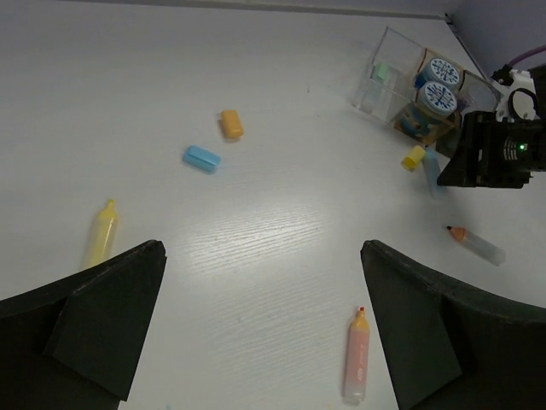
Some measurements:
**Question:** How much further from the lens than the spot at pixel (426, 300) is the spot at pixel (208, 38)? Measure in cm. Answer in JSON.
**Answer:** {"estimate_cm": 44.6}

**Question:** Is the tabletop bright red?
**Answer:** No, the tabletop is a pale whitish grey.

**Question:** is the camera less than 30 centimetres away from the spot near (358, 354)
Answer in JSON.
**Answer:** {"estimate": false}

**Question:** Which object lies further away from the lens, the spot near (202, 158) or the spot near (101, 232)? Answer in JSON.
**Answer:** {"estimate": "spot near (202, 158)"}

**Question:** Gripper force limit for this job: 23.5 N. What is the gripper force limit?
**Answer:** The gripper force limit is 23.5 N.

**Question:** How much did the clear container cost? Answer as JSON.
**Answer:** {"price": null, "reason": "can't tell from the photo"}

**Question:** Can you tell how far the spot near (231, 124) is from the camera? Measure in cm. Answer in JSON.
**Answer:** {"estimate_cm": 45.6}

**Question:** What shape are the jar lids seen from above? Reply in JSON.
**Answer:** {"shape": "round"}

